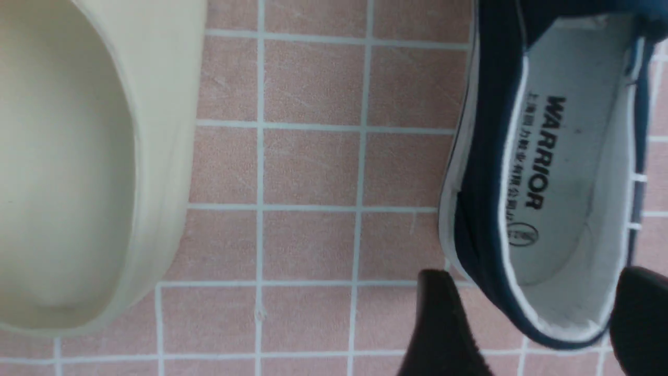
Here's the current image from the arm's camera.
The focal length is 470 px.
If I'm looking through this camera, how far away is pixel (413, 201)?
About 250 millimetres.
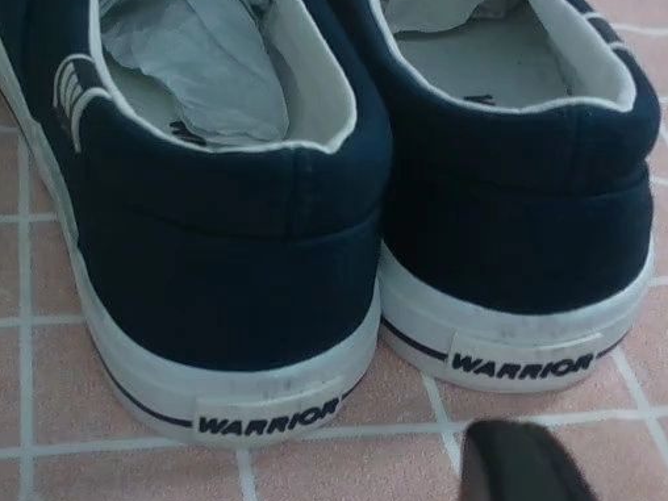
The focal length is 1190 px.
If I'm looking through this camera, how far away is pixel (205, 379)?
About 266 millimetres.
